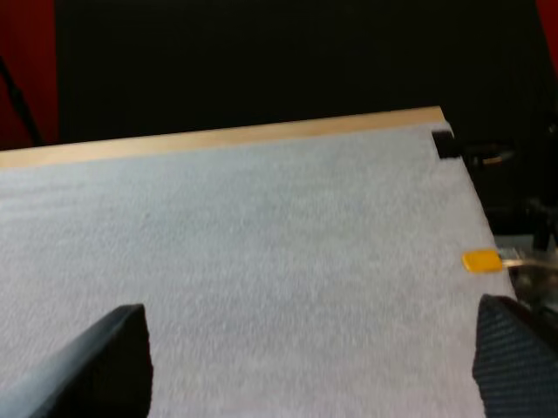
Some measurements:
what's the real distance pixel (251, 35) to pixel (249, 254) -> 805 millimeters
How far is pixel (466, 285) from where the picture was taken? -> 514 millimeters
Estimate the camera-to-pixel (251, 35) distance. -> 1240 millimeters
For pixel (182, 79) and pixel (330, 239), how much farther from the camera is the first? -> 674 millimeters
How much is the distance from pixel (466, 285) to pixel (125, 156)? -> 493 millimeters
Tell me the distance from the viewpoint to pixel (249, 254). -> 584 millimeters
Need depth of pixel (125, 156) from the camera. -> 759 millimeters
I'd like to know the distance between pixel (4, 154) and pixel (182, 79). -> 543 millimeters
